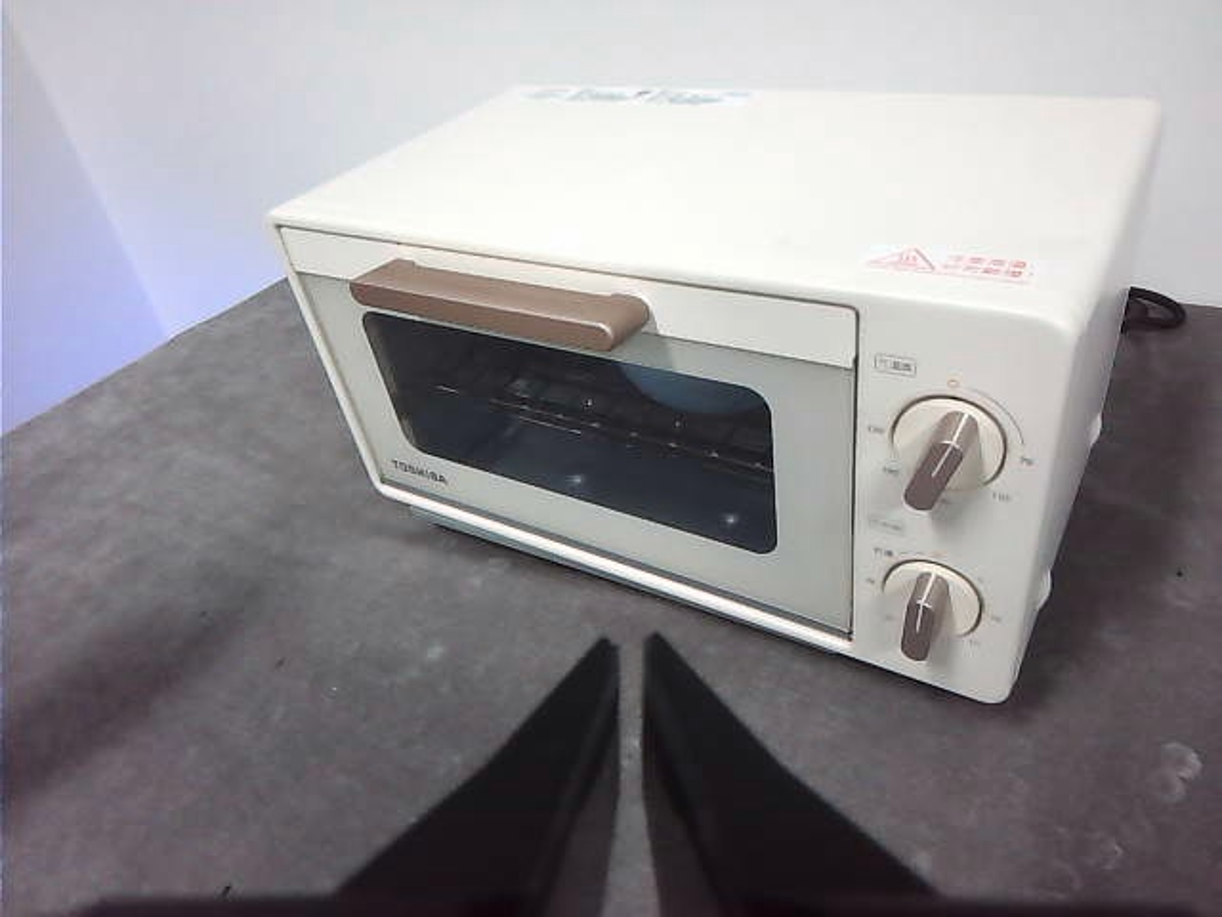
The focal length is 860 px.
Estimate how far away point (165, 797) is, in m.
0.401
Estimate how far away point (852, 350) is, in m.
0.288
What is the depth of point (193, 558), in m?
0.543
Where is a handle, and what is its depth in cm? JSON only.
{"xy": [506, 306], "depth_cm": 33.2}
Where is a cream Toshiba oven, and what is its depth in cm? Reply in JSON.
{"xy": [757, 358], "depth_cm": 31.3}
